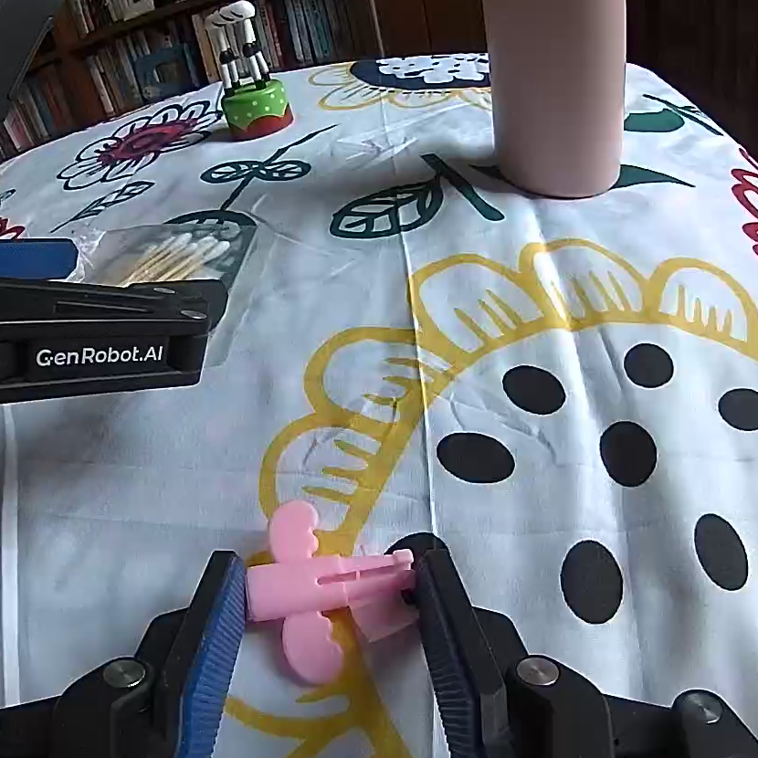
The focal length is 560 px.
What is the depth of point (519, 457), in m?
0.143
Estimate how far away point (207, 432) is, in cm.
17.1
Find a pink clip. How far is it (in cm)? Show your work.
Position in the image: (303, 585)
Edges: (255, 567), (391, 632)
Size in the image = √((391 − 255)² + (632 − 567)²) = 151 px
Physical size ≈ 3.5 cm
Distance = focal length × physical size ÷ size in the image = 560 × 3.5 ÷ 151 = 13.0 cm
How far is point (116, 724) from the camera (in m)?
0.066
